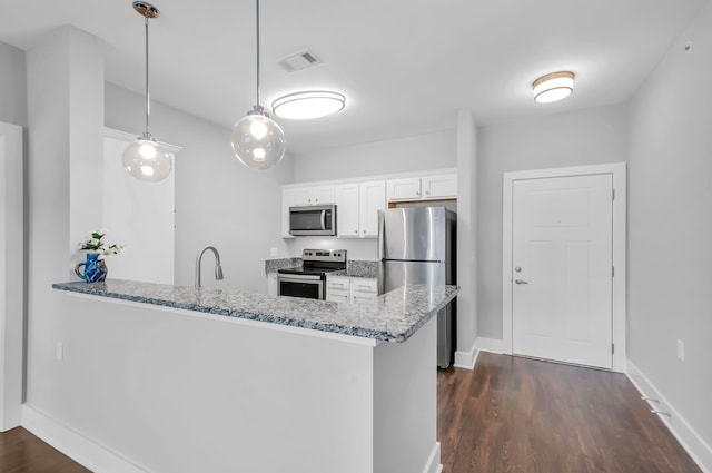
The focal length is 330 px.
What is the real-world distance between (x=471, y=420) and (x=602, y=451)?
778 millimetres

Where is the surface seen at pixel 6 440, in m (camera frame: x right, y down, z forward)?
(-2.25, 1.31, 2.13)

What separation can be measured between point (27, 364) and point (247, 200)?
8.28ft

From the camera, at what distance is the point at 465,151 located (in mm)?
3498

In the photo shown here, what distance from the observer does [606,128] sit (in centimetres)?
338

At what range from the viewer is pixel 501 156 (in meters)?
3.88

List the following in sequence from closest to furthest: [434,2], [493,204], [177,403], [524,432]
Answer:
1. [177,403]
2. [434,2]
3. [524,432]
4. [493,204]

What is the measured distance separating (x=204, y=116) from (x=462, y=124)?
2771 mm

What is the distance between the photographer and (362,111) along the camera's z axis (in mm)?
3521

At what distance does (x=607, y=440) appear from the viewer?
2168 millimetres

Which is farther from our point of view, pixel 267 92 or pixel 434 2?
pixel 267 92

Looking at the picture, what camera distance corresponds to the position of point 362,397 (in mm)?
1120

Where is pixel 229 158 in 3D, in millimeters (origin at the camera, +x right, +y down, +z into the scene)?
(-1524, -940, 3998)

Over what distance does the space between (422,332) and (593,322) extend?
2789 millimetres

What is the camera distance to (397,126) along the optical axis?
13.0ft

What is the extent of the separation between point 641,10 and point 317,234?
11.9ft

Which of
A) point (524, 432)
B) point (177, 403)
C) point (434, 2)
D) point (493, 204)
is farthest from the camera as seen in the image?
point (493, 204)

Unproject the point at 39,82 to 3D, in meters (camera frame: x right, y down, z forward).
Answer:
(-2.14, -1.04, 2.24)

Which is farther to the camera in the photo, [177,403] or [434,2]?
[434,2]

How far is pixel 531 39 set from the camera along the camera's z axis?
2.22 meters

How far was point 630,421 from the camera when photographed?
239 centimetres

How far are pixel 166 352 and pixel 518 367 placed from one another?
327 centimetres

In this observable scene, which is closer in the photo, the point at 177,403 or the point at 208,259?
the point at 177,403
